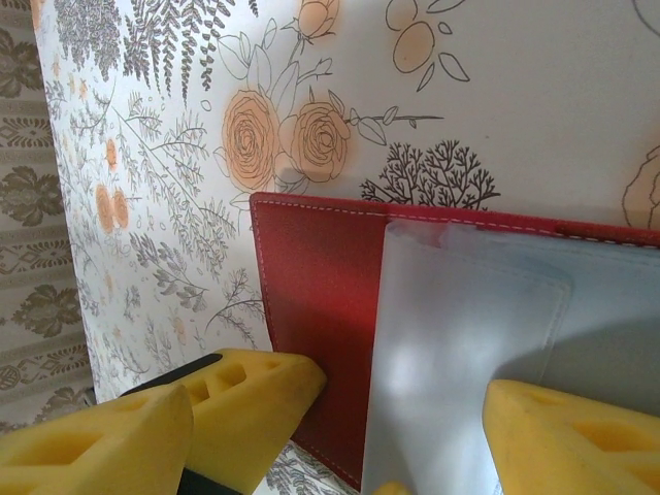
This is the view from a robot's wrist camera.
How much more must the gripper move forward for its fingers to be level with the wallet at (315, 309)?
4.9 centimetres

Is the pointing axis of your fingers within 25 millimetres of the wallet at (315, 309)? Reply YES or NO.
YES

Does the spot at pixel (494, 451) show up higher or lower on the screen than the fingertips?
lower

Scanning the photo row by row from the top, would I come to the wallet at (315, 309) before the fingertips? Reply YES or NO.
YES

